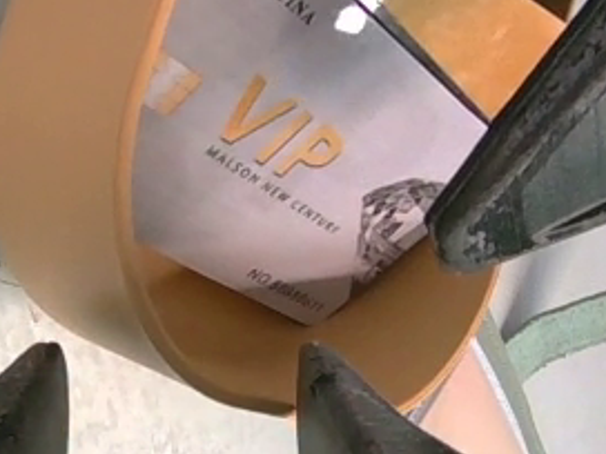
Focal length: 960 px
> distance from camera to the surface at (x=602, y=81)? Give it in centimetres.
It's roughly 12.0 centimetres from the lens.
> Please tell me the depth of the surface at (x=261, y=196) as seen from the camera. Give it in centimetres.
Looks like 17.0 centimetres.
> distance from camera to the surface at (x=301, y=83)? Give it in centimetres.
16.3 centimetres.
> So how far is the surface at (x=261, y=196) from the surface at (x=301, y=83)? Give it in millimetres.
roughly 21 millimetres
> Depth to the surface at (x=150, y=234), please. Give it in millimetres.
Around 163 millimetres.
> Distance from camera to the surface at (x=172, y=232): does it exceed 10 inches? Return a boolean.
False
